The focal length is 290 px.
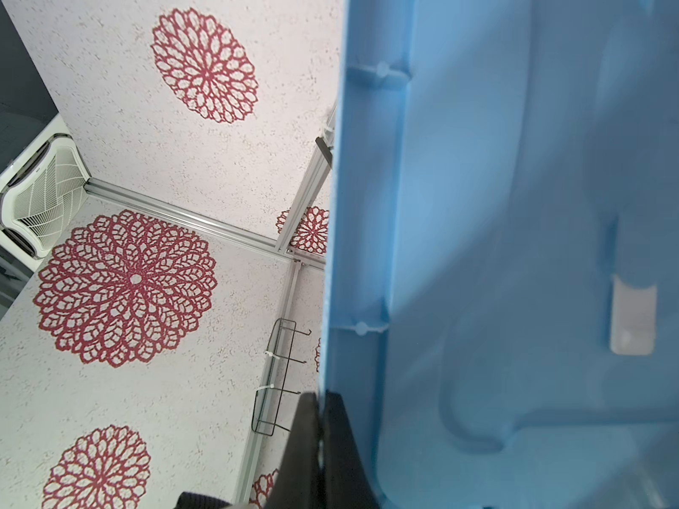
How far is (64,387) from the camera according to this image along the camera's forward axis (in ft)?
1.794

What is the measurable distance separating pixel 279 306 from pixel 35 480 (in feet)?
1.770

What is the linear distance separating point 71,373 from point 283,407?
1.477 ft

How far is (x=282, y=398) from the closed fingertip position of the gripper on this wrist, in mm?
660

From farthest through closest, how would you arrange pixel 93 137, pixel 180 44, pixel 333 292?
pixel 93 137 → pixel 180 44 → pixel 333 292

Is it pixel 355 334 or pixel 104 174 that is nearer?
pixel 355 334

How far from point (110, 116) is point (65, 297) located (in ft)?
1.288

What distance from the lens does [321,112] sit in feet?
1.583

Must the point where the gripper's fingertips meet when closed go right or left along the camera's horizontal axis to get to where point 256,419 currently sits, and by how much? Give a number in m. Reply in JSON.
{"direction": "left", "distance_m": 0.181}

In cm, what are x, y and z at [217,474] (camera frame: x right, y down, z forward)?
(-25.8, 43.4, 59.3)

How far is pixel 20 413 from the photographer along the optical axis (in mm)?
508

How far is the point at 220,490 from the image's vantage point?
58.5 cm

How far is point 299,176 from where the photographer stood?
613 millimetres

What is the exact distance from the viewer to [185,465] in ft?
1.898

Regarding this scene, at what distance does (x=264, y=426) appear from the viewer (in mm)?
643

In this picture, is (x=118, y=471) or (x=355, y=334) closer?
(x=355, y=334)

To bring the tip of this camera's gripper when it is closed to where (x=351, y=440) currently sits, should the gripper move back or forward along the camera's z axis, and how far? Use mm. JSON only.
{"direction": "back", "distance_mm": 23}

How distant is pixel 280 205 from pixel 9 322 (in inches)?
24.08

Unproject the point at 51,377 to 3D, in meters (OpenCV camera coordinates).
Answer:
(-0.585, 0.234, 0.545)

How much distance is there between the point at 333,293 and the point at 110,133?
714mm

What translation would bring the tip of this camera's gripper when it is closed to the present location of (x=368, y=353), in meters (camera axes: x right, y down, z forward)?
(0.018, -0.012, 0.018)

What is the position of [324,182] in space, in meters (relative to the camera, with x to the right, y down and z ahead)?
(-0.036, -0.147, 0.616)

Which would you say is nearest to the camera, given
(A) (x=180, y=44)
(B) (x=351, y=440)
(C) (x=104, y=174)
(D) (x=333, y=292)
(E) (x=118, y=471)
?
(B) (x=351, y=440)

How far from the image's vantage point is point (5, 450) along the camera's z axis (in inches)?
19.03

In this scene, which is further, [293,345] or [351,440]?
[293,345]

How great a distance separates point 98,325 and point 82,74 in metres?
0.477

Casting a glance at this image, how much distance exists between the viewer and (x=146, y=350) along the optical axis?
627mm
